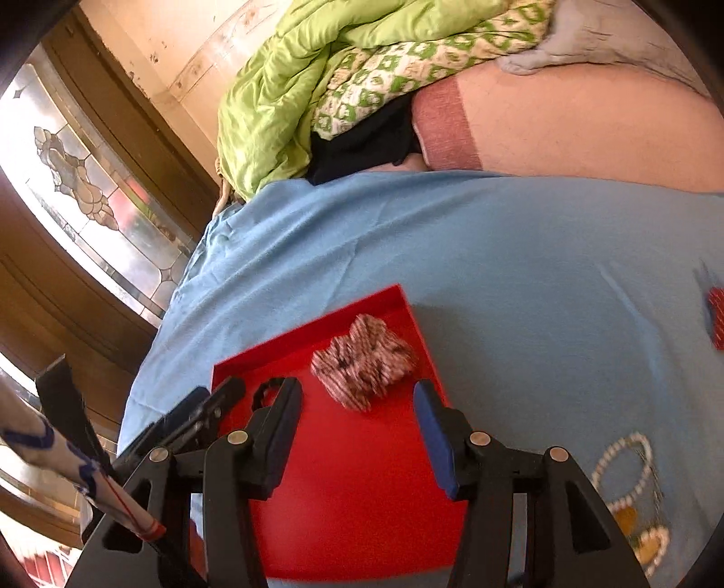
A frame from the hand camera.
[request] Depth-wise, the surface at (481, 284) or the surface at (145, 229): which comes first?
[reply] the surface at (481, 284)
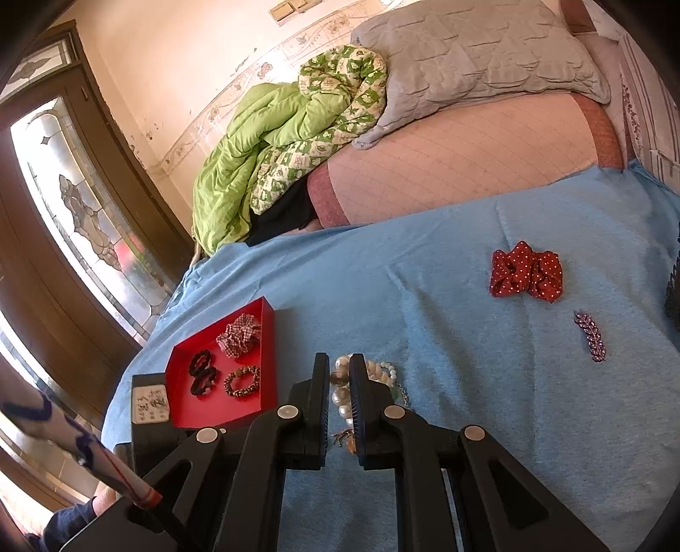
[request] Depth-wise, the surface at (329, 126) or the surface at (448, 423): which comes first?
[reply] the surface at (448, 423)
